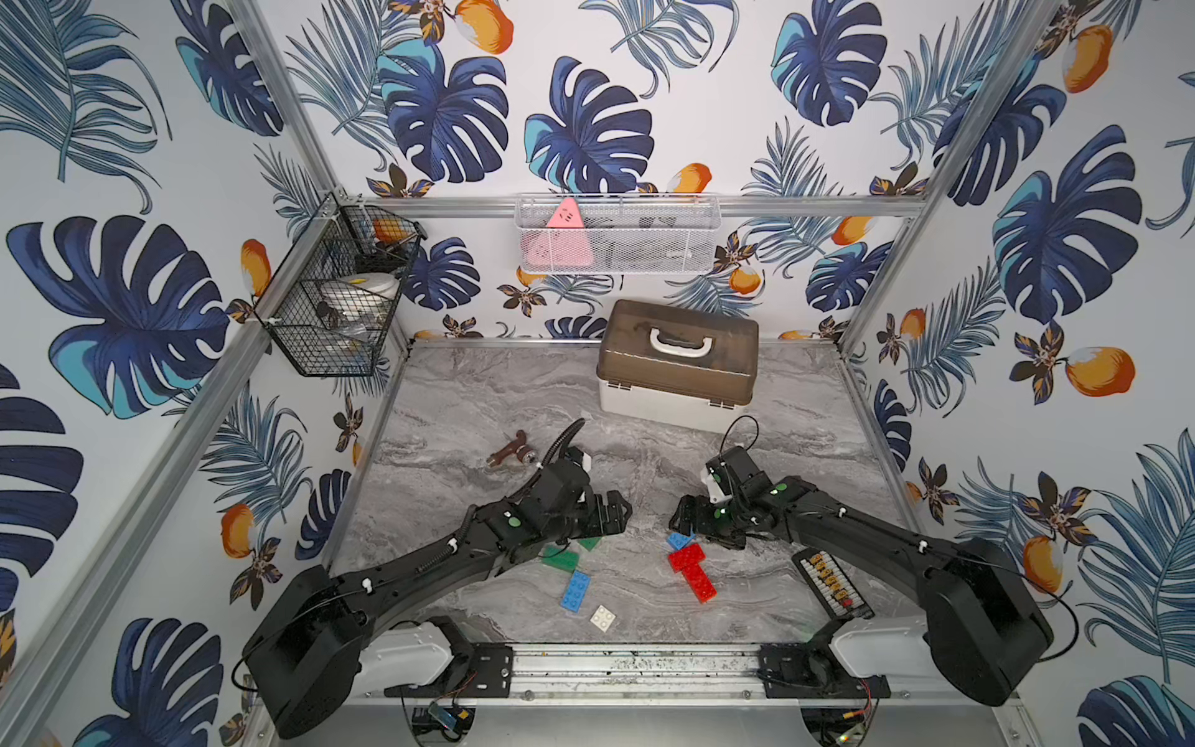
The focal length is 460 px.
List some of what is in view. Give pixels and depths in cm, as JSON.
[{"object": "black wire basket", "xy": [330, 310], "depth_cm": 83.6}, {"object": "black abacus tray", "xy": [820, 568], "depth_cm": 85.0}, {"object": "pink triangle card", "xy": [559, 244], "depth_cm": 88.3}, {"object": "white bowl in basket", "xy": [386, 284], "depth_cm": 85.1}, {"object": "white square lego brick", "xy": [603, 618], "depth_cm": 80.1}, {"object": "brown lid storage box", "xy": [671, 365], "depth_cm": 91.5}]
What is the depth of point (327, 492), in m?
0.951
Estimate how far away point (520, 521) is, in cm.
61.1
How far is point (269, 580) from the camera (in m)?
0.774
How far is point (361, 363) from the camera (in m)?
0.784
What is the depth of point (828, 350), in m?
1.233
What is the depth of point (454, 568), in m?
0.517
